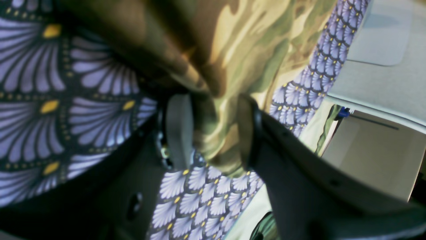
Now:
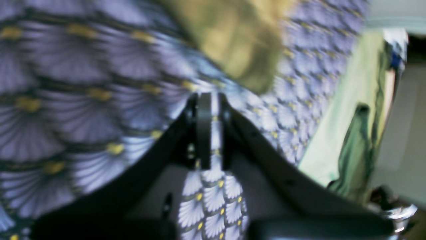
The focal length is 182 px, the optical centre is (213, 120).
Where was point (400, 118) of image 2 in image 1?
[341, 154]
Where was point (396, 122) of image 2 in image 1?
[337, 156]
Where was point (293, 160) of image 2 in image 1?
[237, 207]
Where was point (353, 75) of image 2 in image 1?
[310, 127]
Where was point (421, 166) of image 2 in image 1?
hidden
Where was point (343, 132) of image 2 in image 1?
hidden
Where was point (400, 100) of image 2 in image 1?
[345, 138]
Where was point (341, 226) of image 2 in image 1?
on the gripper
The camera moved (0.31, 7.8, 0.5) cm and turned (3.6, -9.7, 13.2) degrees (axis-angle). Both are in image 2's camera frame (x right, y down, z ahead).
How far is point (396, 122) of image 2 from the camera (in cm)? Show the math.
Match in image 1: (337, 156)
Lens distortion: small
Corrected for the turn = (337, 156) rotated by (-3.6, 9.7, -13.2) degrees = (398, 136)
Disparity in y = 136 − 122 = 14 px
Pixels from centre = 136 − 120 = 16 px
Depth = (focal length × move down − pixels from centre × move ahead) / disparity = (182 × 7.8 − 16 × 0.5) / 14 = (1419.6 − 8) / 14 = 1411.6 / 14 = 100.8 cm
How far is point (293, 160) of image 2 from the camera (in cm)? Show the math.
Match in image 1: (237, 207)
Lens distortion: small
Corrected for the turn = (237, 207) rotated by (-3.6, 9.7, -13.2) degrees = (293, 214)
Disparity in y = 214 − 160 = 54 px
Pixels from centre = 214 − 120 = 94 px
Depth = (focal length × move down − pixels from centre × move ahead) / disparity = (182 × 7.8 − 94 × 0.5) / 54 = (1419.6 − 47) / 54 = 1372.6 / 54 = 25.4 cm
